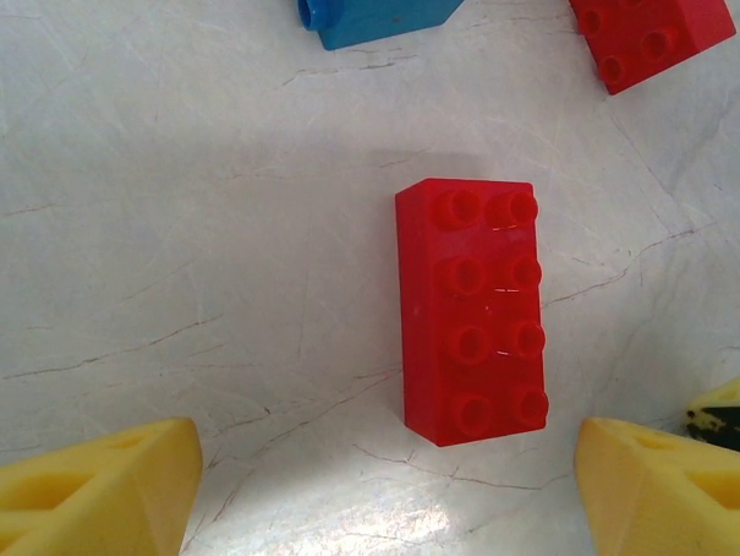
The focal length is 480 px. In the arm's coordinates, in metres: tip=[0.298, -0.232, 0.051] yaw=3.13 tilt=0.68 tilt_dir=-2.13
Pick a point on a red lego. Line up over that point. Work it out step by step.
Red lego: at (466, 232)
Where the gripper would land: (339, 415)
Offset right in the image ≈ 0.025 m
Offset up in the image ≈ 0.045 m
Image right, in the arm's axes = (cos(yaw), sin(yaw)) = (cos(3.13), sin(3.13)) = (-1.000, 0.012)
Image up, in the arm's axes = (-sin(yaw), cos(yaw)) = (-0.012, -1.000)
Move = offset right * image right + offset up * image up = 0.025 * (-1.000, 0.012) + 0.045 * (-0.012, -1.000) = (-0.026, -0.045) m
Target = tip + move = (0.298, -0.232) + (-0.026, -0.045) = (0.272, -0.277) m
Distance to move = sqrt((-0.026)^2 + (-0.045)^2) = 0.052 m
Lined up already (within 0.02 m)? 0.052 >= 0.02, so no
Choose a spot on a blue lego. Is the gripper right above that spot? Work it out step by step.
Blue lego: at (355, 5)
Where the gripper would land: (339, 415)
Offset right in the image ≈ -0.003 m
Offset up in the image ≈ 0.095 m
Image right, in the arm's axes = (cos(yaw), sin(yaw)) = (cos(3.13), sin(3.13)) = (-1.000, 0.012)
Image up, in the arm's axes = (-sin(yaw), cos(yaw)) = (-0.012, -1.000)
Move = offset right * image right + offset up * image up = -0.003 * (-1.000, 0.012) + 0.095 * (-0.012, -1.000) = (0.002, -0.095) m
Target = tip + move = (0.298, -0.232) + (0.002, -0.095) = (0.300, -0.327) m
Distance to move = sqrt(0.002^2 + (-0.095)^2) = 0.095 m
Lined up (within 0.02 m)? 0.095 >= 0.02, so no
